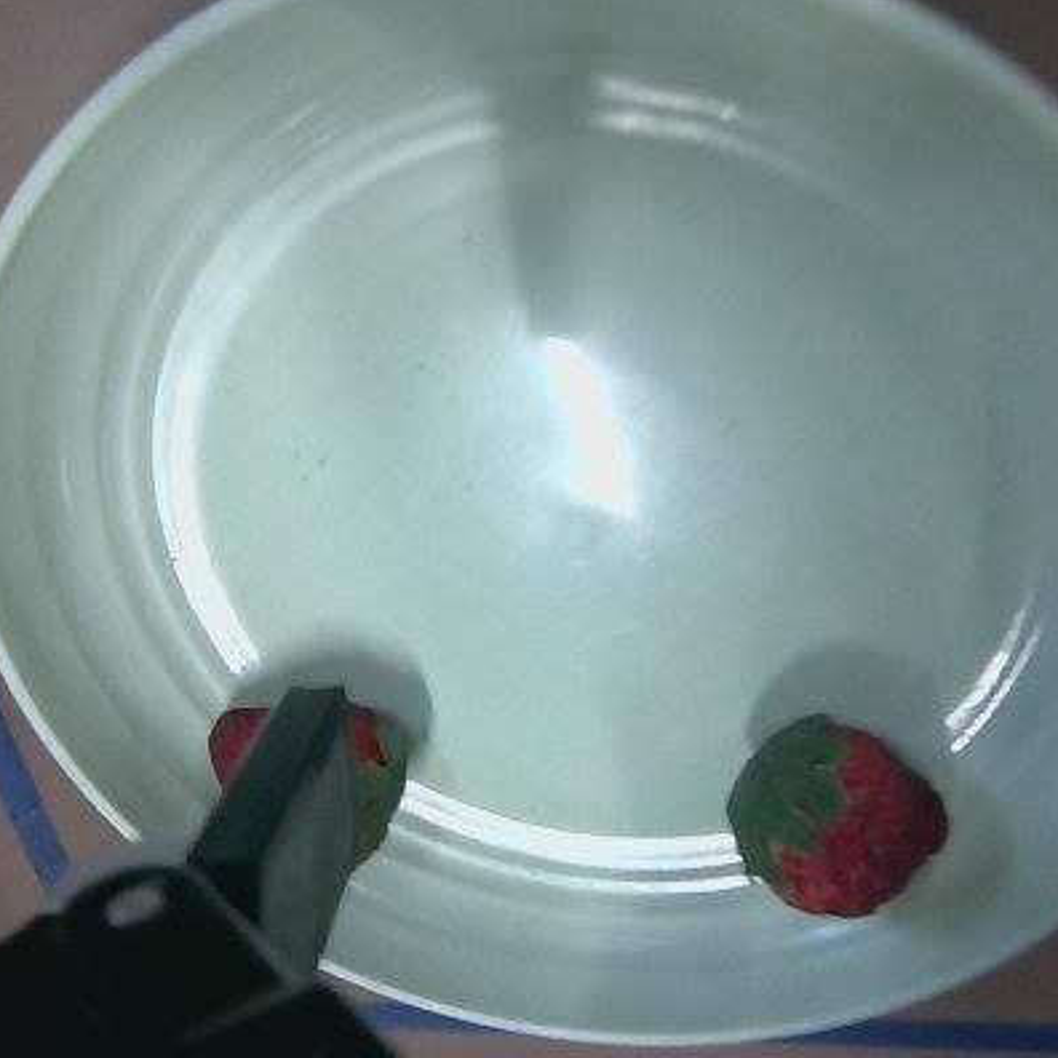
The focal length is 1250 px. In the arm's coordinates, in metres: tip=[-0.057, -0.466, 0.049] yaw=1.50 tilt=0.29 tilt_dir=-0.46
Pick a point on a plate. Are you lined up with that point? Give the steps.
Plate: pixel (597, 343)
Going straight down, the gripper lands at: (742, 522)
Offset right in the picture ≈ -0.022 m
Offset up in the picture ≈ 0.031 m
Picture right, in the arm's axes = (cos(yaw), sin(yaw)) = (cos(1.50), sin(1.50)) = (0.071, 0.997)
Picture up, in the arm's axes = (-sin(yaw), cos(yaw)) = (-0.997, 0.071)
Move = offset right × picture right + offset up × picture up = -0.022 × (0.071, 0.997) + 0.031 × (-0.997, 0.071) = (-0.032, -0.020) m
Goal = tip + move = (-0.057, -0.466) + (-0.032, -0.020) = (-0.089, -0.486) m
Length of the move = √((-0.032)² + (-0.020)²) = 0.038 m
Lined up (within 0.02 m)? 0.038 ≥ 0.02, so no
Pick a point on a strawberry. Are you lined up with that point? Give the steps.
Strawberry: pixel (834, 818)
Going straight down, the gripper lands at: (742, 522)
Offset right in the picture ≈ 0.016 m
Offset up in the picture ≈ -0.045 m
Picture right, in the arm's axes = (cos(yaw), sin(yaw)) = (cos(1.50), sin(1.50)) = (0.071, 0.997)
Picture up, in the arm's axes = (-sin(yaw), cos(yaw)) = (-0.997, 0.071)
Move = offset right × picture right + offset up × picture up = 0.016 × (0.071, 0.997) + (-0.045) × (-0.997, 0.071) = (0.046, 0.013) m
Goal = tip + move = (-0.057, -0.466) + (0.046, 0.013) = (-0.011, -0.453) m
Length of the move = √(0.046² + 0.013²) = 0.048 m
Lined up (within 0.02 m)? 0.048 ≥ 0.02, so no
